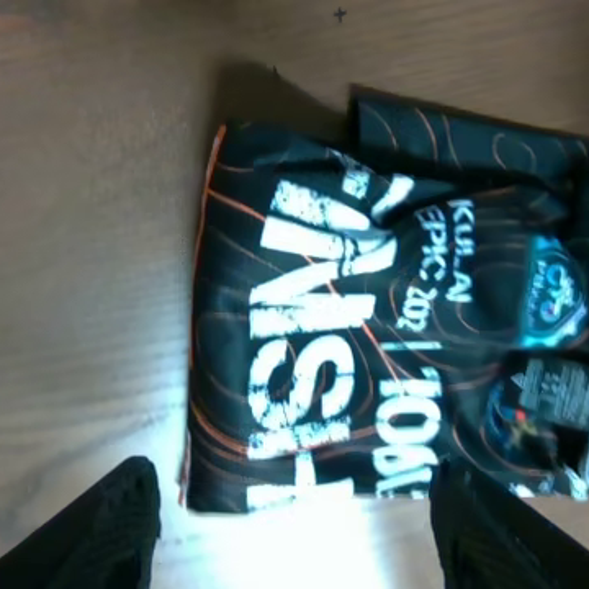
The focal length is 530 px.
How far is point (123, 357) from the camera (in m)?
0.256
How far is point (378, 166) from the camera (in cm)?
24.5
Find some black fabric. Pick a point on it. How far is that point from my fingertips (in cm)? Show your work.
Where the fingertips would meet: pixel (291, 483), depth ≈ 9.5 cm
Black fabric: pixel (393, 272), depth ≈ 24.3 cm
Forward = object depth − fingertip depth = 24.3 − 9.5 = 14.8 cm
Right of the fingertips ≈ 4.5 cm
Down from the fingertips ≈ -4.4 cm
Total distance = √(forward² + right² + down²) = √(14.8² + 4.5² + (-4.4)²) = 16.1 cm
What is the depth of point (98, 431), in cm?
26.3
